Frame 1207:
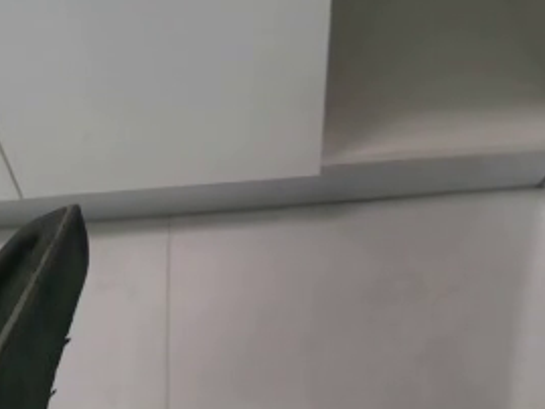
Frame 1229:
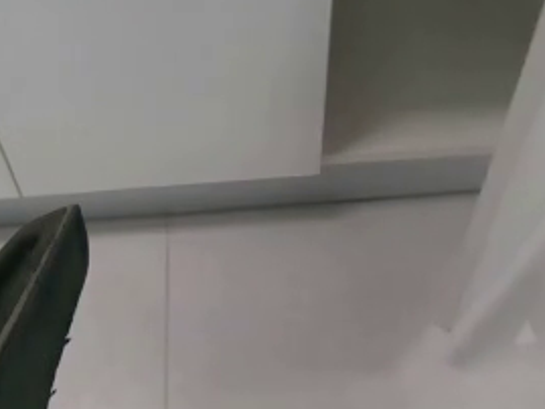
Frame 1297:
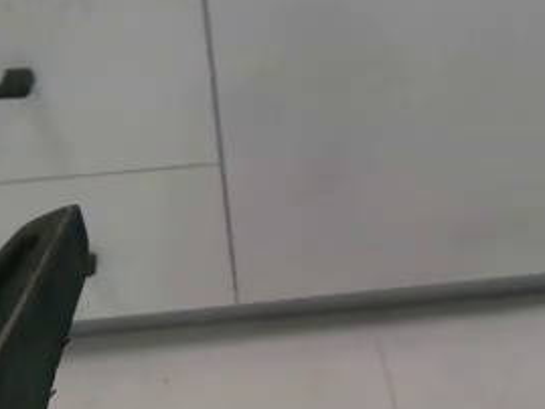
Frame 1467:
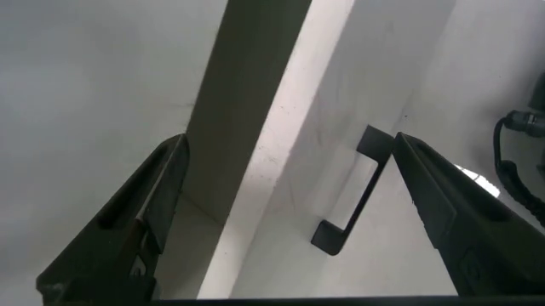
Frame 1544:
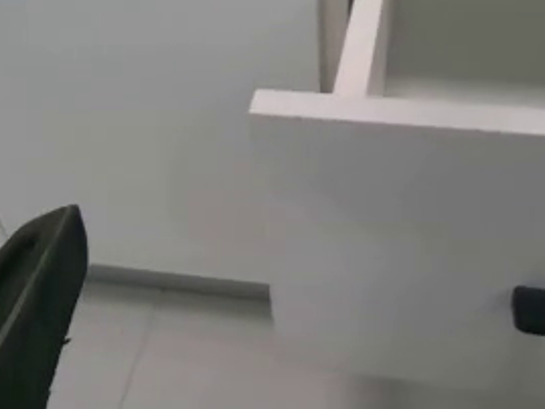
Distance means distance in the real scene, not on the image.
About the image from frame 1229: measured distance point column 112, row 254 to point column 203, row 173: 18.0 cm
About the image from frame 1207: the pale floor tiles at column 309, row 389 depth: 75.0 cm
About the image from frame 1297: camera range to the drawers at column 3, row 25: 44.3 cm
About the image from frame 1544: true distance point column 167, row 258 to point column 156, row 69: 25.2 cm
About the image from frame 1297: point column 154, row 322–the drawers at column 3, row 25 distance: 43.8 cm
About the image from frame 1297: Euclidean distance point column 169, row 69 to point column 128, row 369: 41.3 cm
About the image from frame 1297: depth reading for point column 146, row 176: 55.6 cm
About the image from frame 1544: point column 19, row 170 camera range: 65.8 cm
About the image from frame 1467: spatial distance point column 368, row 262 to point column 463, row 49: 46.0 cm
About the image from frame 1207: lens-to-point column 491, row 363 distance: 77.2 cm
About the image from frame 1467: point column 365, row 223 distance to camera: 59.0 cm
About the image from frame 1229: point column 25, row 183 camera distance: 80.3 cm
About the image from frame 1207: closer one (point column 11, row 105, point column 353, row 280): Point column 11, row 105
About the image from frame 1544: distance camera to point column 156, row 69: 53.2 cm
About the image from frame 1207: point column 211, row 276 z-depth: 85.8 cm
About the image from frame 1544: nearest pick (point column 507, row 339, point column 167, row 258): Point column 507, row 339
